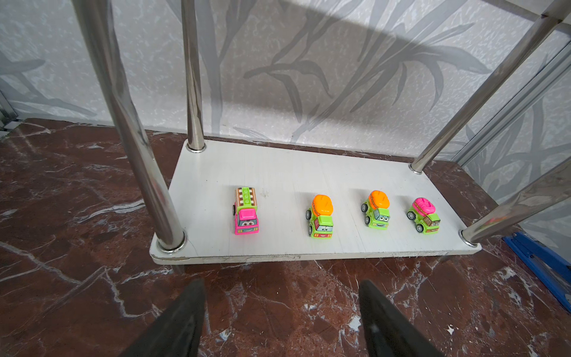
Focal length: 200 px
For the fingertips to be even with the pink-cab truck located at <244, 207>, the arm must advance 0.140 m.
The lateral shift required before the jaws line up with the pink-cab truck located at <244, 207> is 0.045 m left.
